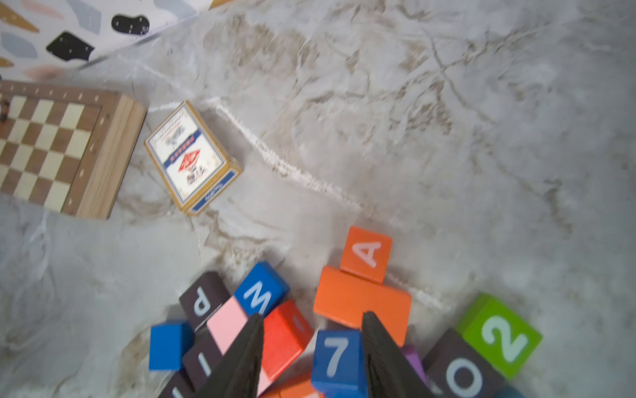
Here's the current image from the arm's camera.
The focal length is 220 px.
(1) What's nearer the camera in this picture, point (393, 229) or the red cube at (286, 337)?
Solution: The red cube at (286, 337).
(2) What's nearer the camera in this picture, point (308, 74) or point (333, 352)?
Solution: Point (333, 352).
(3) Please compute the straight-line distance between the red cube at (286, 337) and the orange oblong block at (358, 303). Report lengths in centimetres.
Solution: 5.0 cm.
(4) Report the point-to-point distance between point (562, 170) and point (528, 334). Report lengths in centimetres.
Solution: 10.2 cm.
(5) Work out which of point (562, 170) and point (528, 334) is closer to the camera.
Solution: Point (528, 334).
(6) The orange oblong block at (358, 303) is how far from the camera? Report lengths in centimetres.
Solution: 14.6 cm.
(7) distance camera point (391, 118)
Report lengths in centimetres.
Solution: 18.2 cm.
